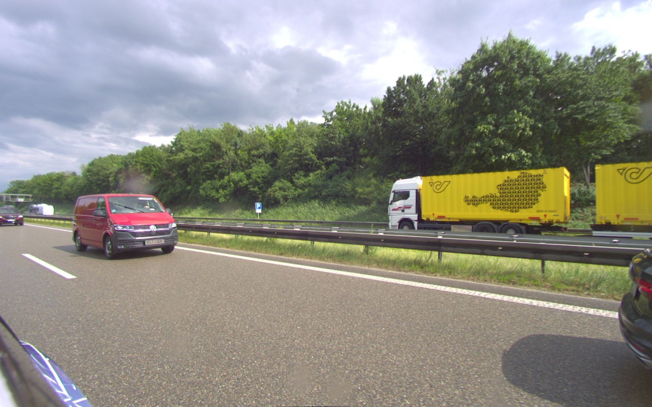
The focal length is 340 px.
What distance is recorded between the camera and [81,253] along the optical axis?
11.2 m

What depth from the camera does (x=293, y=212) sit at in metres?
46.0

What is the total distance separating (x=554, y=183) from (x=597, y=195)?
177 centimetres

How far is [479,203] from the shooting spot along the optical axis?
19282mm

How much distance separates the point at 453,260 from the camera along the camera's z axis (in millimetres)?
8099

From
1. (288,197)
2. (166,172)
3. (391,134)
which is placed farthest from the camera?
(166,172)

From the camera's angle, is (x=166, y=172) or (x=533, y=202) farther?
(x=166, y=172)

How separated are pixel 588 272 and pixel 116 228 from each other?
1193cm

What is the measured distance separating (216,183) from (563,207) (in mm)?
58130

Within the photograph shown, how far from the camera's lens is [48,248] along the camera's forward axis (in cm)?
1289

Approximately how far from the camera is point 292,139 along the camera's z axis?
2409 inches

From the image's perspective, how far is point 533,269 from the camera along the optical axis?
6656mm

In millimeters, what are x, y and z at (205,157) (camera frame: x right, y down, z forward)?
(-21828, -8272, 63856)

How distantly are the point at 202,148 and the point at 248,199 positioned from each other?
15.8 metres

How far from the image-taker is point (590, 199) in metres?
16.1

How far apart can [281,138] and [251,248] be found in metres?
49.9

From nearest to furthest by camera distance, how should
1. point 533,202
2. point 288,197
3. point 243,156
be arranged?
1. point 533,202
2. point 288,197
3. point 243,156

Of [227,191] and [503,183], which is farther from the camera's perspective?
[227,191]

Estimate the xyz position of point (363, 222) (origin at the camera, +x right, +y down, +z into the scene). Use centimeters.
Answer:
(457, 207, 3604)

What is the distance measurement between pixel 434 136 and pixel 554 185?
27.3 metres

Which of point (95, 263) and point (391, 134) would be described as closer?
point (95, 263)

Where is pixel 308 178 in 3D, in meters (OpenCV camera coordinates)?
(-1.82, -3.42, 50.05)

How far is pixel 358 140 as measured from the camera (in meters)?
53.2
